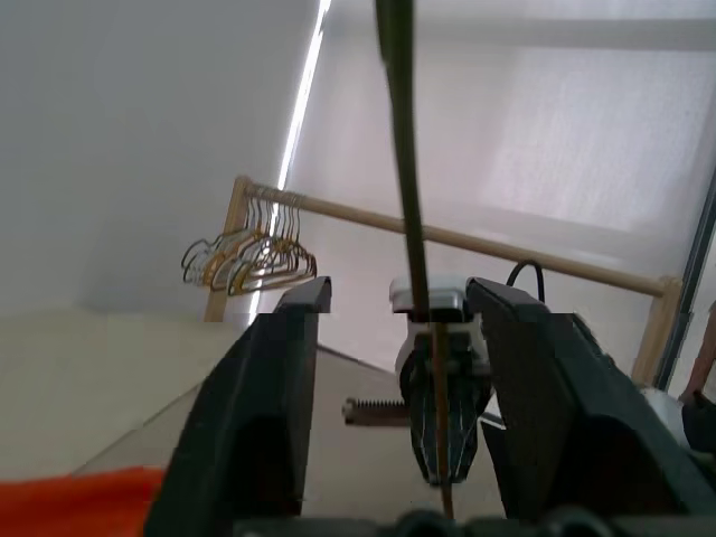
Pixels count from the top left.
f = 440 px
- I want to know how far the spot at pixel <639, 355> is from the spot at pixel <43, 300>.
A: 102.7 centimetres B: 188.1 centimetres
- A
- I want to know how far the spot at pixel <407, 395> is from the spot at pixel <247, 191>.
A: 65.4 centimetres B: 34.2 centimetres C: 17.9 centimetres D: 125.3 centimetres
- A
- I want to know how far the spot at pixel <39, 441> is from the spot at pixel <140, 416>.
A: 65.2 centimetres B: 19.8 centimetres C: 35.9 centimetres D: 10.9 centimetres
- D
- When you look at this picture and think about how far things are from the camera, which would you say is nearer, the spot at pixel <39, 441> or the spot at pixel <43, 300>?
A: the spot at pixel <43, 300> B: the spot at pixel <39, 441>
- B
- Which of the spot at pixel <197, 425> or the spot at pixel <140, 416> is the shorter distance from the camera?
A: the spot at pixel <197, 425> B: the spot at pixel <140, 416>
- A
